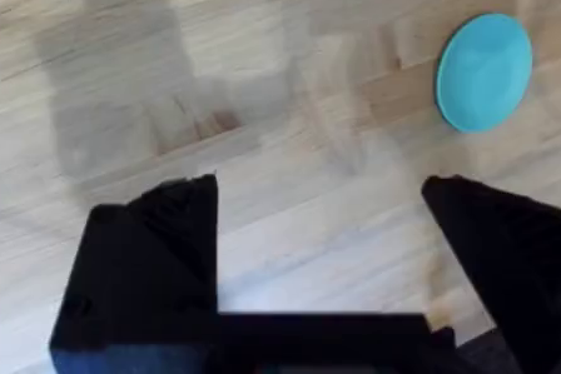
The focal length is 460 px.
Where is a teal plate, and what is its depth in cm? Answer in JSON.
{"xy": [487, 59], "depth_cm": 44.6}
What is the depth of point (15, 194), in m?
0.35
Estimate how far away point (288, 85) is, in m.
0.39
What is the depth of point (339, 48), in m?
0.40
